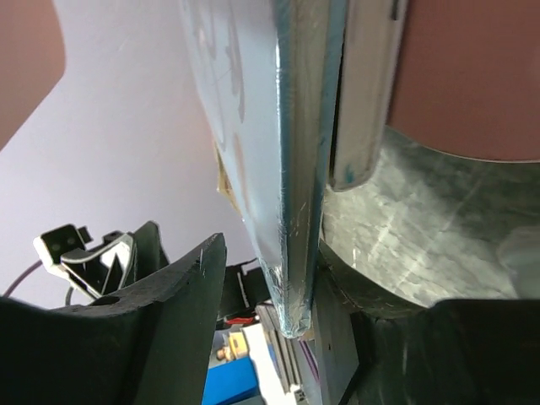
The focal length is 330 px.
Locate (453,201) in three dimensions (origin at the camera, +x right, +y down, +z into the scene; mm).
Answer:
(76, 0, 141)

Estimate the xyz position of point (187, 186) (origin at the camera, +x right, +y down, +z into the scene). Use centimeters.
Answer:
(-21.1, -3.3, 78.8)

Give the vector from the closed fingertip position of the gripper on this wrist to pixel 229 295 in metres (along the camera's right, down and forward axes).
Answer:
(-0.073, 0.140, 0.404)

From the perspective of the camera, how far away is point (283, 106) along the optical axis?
70mm

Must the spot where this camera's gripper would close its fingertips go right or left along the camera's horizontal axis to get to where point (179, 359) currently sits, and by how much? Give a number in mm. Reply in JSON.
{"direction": "left", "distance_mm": 19}

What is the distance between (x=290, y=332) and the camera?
0.139 m

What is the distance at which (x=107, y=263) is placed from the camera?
0.351 meters

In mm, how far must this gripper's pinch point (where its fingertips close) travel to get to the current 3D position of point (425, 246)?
85

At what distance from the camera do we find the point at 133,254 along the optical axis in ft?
1.056

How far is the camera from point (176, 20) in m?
0.613

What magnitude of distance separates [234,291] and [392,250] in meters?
0.401

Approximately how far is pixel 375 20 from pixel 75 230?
0.445m

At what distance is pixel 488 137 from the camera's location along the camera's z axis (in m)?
0.082

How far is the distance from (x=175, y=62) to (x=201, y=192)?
300 mm

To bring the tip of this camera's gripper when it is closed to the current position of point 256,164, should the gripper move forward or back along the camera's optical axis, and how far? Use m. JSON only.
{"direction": "back", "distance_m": 0.039}

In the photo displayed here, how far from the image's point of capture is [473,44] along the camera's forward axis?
0.257 feet

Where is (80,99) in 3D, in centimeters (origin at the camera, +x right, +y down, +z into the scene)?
(-37.5, -19.3, 62.8)

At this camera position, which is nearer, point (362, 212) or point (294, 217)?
point (294, 217)

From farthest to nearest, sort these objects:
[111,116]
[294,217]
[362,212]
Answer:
[111,116] → [362,212] → [294,217]

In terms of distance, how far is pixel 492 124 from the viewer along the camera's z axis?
0.080 metres

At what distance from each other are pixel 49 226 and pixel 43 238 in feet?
1.313

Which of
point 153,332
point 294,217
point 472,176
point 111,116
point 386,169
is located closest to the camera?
point 153,332

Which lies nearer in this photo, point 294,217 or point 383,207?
point 294,217

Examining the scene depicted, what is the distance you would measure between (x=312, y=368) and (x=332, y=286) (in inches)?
23.90

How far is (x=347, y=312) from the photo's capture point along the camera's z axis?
0.065 metres

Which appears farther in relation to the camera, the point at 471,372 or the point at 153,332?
the point at 153,332

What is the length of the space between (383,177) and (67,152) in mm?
684
